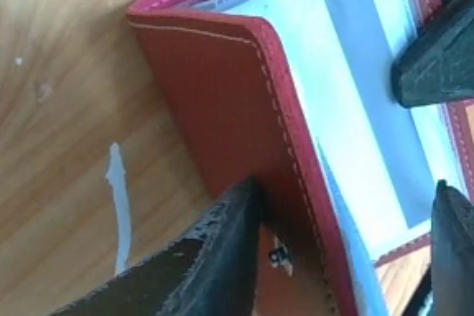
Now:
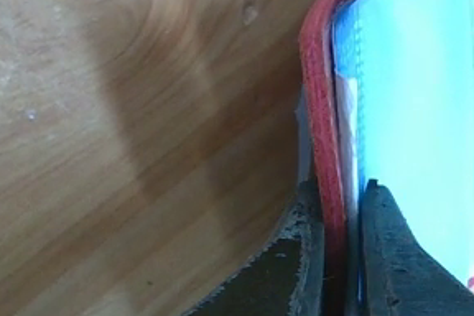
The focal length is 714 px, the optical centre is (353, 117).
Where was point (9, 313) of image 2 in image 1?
out of view
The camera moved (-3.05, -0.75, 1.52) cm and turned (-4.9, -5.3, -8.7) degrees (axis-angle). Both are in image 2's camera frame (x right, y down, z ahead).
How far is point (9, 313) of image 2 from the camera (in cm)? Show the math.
Same point in image 1: out of view, so can't triangulate
Depth ≈ 11.9 cm
